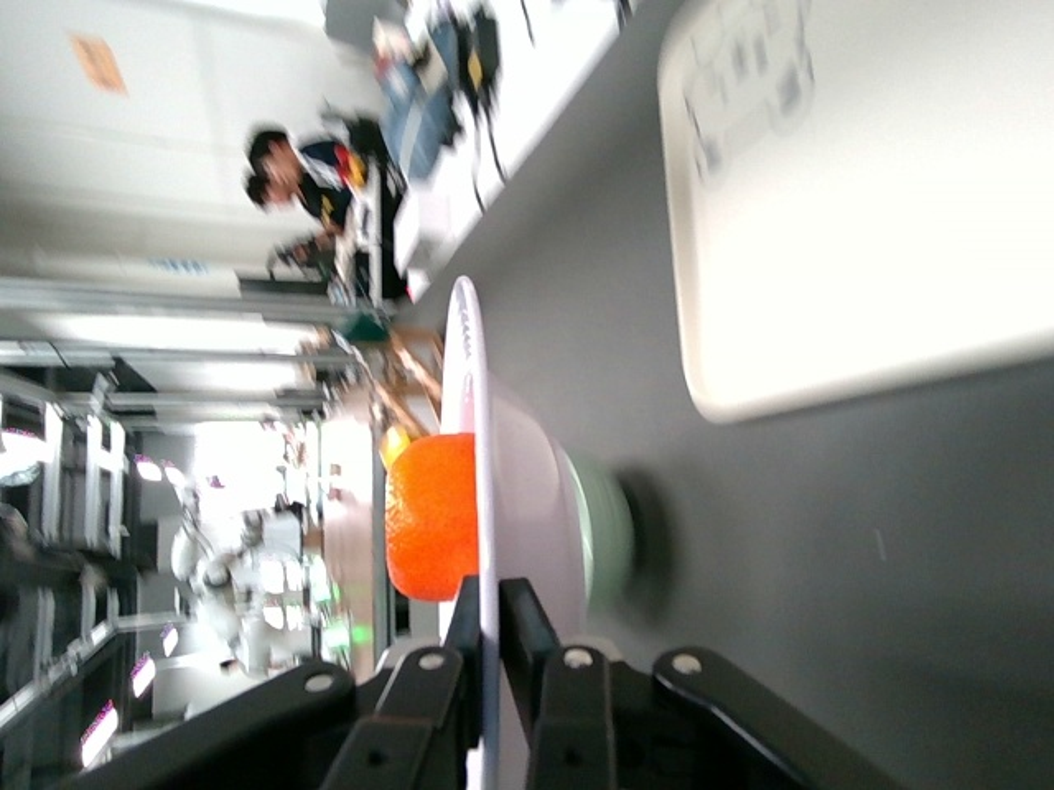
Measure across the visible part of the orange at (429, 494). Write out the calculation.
Real size ≈ 5.2 cm
Edge pixels: (427, 436), (434, 599)
Apparent size = √((434 - 427)² + (599 - 436)²) = 163 px
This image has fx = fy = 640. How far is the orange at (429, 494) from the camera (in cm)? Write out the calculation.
Distance = focal length · real size / apparent size = 640 · 5.2 / 163 = 20.4 cm
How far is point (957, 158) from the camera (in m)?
0.264
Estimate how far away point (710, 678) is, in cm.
11.0
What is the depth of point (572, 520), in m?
0.169
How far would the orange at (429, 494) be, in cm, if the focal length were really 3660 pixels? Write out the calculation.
Distance = focal length · real size / apparent size = 3660 · 5.2 / 163 = 116.8 cm
